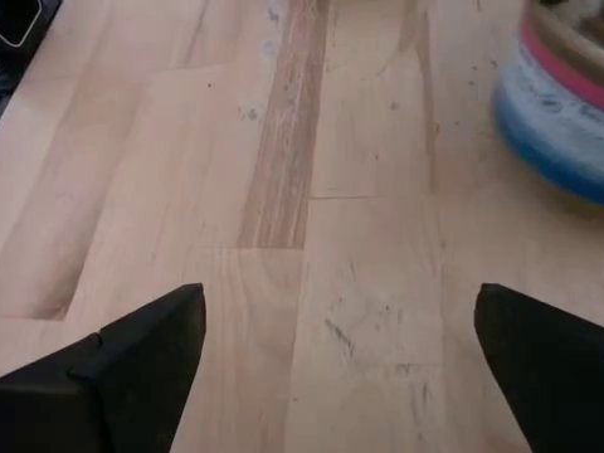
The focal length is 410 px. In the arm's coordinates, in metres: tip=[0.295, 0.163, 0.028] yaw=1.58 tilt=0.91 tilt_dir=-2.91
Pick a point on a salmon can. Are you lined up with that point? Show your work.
Salmon can: pixel (597, 96)
Where the gripper would land, going straight down: (353, 324)
Error right in the image ≈ 0.073 m
Error up in the image ≈ 0.046 m
Image right, in the arm's axes = (cos(yaw), sin(yaw)) = (cos(1.58), sin(1.58)) = (-0.009, 1.000)
Image up, in the arm's axes = (-sin(yaw), cos(yaw)) = (-1.000, -0.009)
Move = error right × image right + error up × image up = 0.073 × (-0.009, 1.000) + 0.046 × (-1.000, -0.009) = (-0.047, 0.073) m
Goal = tip + move = (0.295, 0.163) + (-0.047, 0.073) = (0.248, 0.236) m
Length of the move = √((-0.047)² + 0.073²) = 0.087 m
Lined up (within 0.02 m)? 0.087 ≥ 0.02, so no
